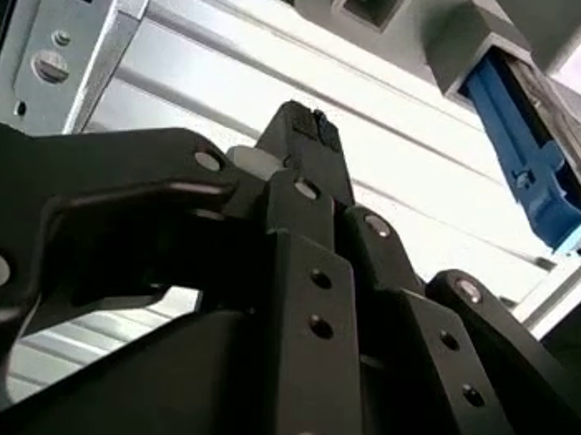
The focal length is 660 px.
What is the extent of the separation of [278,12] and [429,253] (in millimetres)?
188

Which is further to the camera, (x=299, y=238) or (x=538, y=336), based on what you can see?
(x=538, y=336)

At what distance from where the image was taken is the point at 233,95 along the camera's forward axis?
1.194 feet

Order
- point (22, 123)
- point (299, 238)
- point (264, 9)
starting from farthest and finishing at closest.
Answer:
point (264, 9)
point (22, 123)
point (299, 238)

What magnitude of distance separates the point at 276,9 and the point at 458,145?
133 millimetres

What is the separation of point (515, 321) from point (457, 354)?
29mm

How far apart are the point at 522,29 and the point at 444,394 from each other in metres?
0.18

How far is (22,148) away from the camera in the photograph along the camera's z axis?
0.301ft

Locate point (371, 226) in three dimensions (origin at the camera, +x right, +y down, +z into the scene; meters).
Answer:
(0.015, 0.002, 0.126)

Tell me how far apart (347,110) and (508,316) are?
0.26 meters

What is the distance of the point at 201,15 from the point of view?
33.6cm

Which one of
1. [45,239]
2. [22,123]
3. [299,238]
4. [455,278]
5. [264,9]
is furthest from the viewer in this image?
[264,9]

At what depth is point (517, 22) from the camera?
0.772 ft

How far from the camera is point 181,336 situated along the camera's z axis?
3.29 inches

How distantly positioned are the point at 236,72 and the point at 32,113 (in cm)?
19.1

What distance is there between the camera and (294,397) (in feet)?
0.23

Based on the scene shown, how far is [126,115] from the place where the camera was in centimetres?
37.1

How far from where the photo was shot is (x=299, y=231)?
109 millimetres

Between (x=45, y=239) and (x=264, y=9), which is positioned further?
(x=264, y=9)

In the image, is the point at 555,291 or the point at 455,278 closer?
the point at 455,278

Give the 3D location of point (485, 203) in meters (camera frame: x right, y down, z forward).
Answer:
(0.119, -0.009, 0.408)

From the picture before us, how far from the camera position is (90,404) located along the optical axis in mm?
68

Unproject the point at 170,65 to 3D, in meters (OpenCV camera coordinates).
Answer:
(-0.066, -0.083, 0.353)
